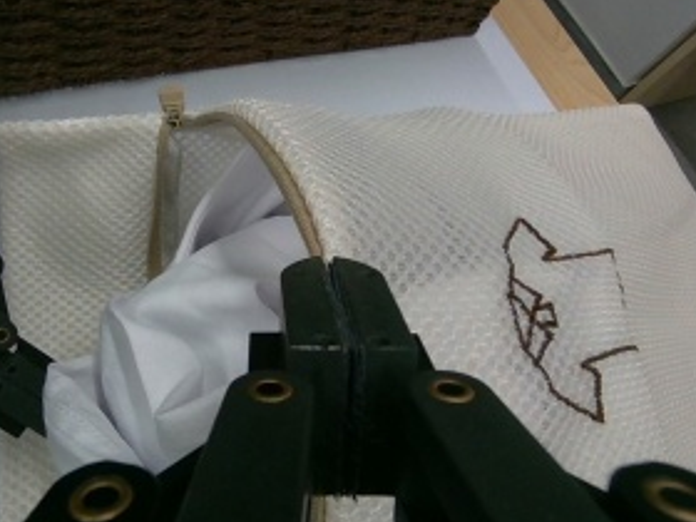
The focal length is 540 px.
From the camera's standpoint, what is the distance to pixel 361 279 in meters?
0.098

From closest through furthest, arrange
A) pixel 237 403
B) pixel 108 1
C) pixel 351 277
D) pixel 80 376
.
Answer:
pixel 237 403 < pixel 351 277 < pixel 80 376 < pixel 108 1

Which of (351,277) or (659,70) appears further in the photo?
(659,70)

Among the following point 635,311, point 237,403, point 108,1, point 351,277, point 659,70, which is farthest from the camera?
point 659,70

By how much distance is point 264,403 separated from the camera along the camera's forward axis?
0.067 metres

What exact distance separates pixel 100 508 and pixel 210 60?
11.00 inches

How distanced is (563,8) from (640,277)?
4.483 feet

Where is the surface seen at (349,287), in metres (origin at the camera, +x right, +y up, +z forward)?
(0.000, -0.005, 0.095)

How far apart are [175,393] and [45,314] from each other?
0.110 m

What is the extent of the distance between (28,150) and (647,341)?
30.7cm

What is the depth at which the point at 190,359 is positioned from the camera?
0.130m

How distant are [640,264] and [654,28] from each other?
1.227 m

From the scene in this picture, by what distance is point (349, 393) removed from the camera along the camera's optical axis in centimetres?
8.2

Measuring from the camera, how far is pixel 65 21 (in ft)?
0.743

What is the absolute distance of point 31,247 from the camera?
202 mm

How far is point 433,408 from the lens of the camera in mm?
70

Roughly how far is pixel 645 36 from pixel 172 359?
4.886 ft

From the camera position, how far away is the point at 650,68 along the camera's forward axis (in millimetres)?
1338

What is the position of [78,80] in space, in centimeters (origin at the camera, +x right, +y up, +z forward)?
(-13.6, 9.1, 25.8)

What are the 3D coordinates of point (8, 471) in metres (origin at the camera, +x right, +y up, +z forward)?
(-0.124, -0.077, 0.182)

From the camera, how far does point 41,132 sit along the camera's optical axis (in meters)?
0.200

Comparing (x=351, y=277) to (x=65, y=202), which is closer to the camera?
(x=351, y=277)
